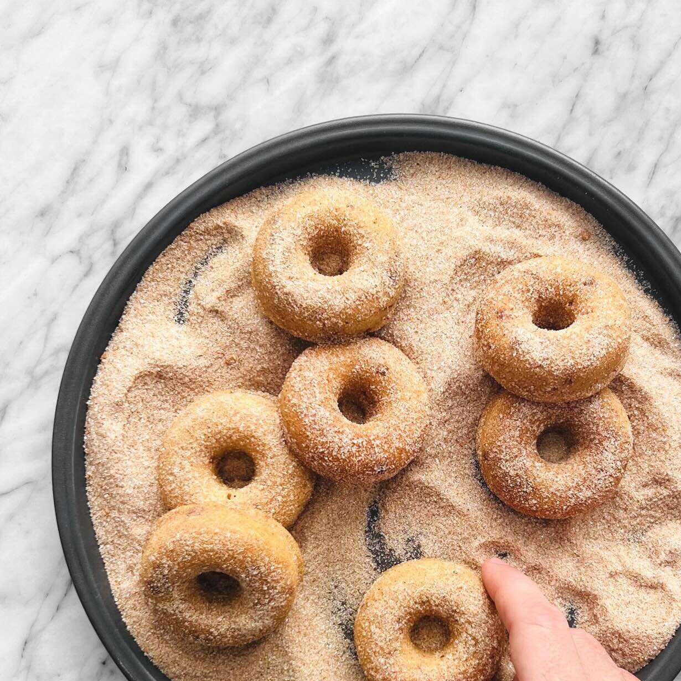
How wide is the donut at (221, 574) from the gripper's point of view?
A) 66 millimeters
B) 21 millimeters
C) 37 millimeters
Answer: A) 66 millimeters
